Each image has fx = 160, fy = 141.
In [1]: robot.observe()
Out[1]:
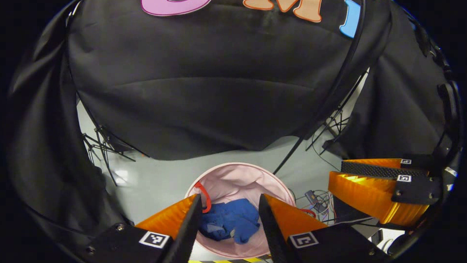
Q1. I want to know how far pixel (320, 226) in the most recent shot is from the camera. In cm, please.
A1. 7.7 cm.

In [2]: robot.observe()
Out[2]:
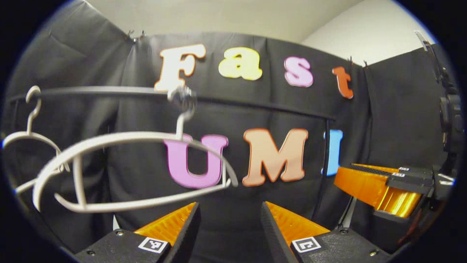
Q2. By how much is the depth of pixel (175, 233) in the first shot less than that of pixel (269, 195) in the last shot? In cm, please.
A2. 60.3 cm.

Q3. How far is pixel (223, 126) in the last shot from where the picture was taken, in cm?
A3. 67.3 cm.

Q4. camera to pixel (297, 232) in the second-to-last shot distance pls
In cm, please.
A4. 7.5 cm.

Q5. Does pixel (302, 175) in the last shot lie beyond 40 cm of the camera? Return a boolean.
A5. True

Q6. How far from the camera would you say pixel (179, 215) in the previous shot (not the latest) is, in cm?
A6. 10.1 cm.

